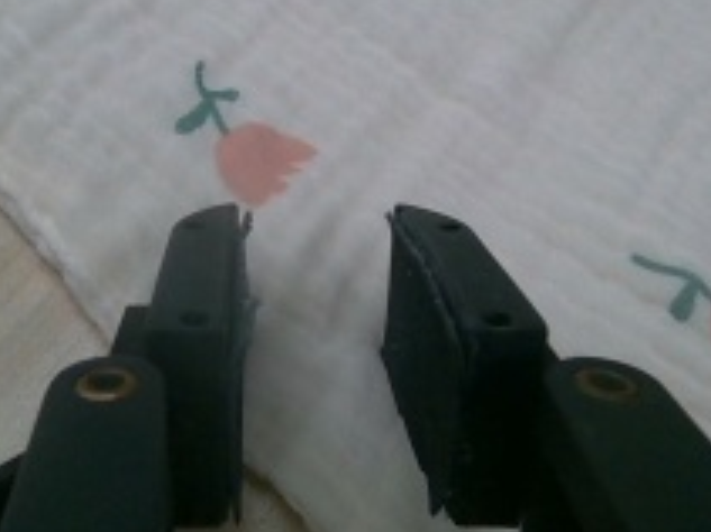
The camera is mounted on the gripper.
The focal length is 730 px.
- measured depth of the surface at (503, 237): 131 mm
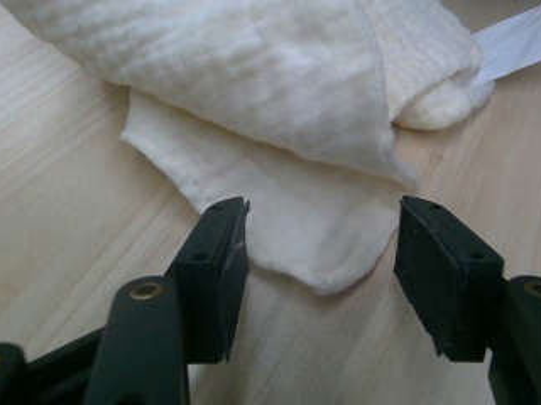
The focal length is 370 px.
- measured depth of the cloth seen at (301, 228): 102 mm
